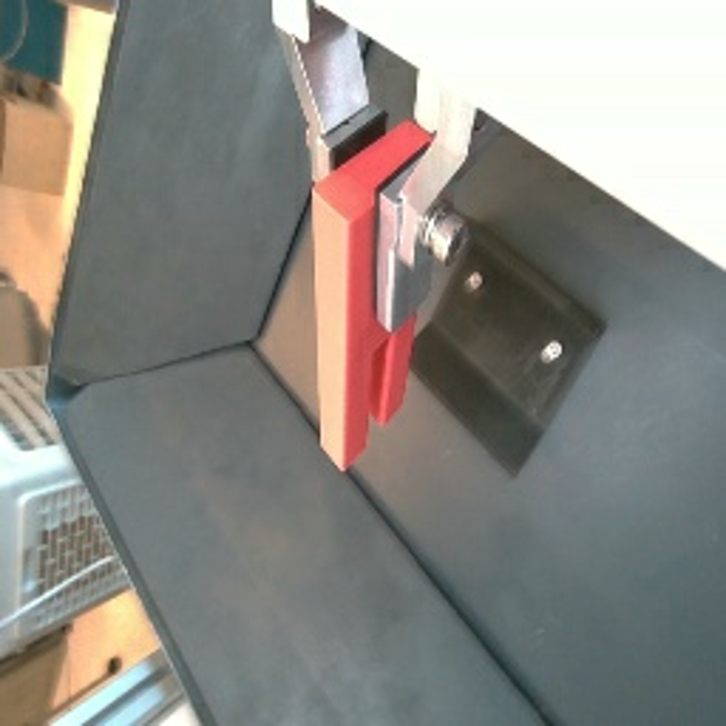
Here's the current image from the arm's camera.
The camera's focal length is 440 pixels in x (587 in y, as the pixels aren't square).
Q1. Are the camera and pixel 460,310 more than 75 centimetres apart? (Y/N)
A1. N

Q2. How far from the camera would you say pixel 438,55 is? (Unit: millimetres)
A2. 80 millimetres

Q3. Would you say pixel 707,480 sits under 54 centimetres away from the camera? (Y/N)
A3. Y

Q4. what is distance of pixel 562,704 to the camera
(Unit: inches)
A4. 14.3 inches

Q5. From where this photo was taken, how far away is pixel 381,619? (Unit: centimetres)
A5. 39.9 centimetres

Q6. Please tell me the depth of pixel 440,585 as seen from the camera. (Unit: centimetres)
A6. 41.7 centimetres

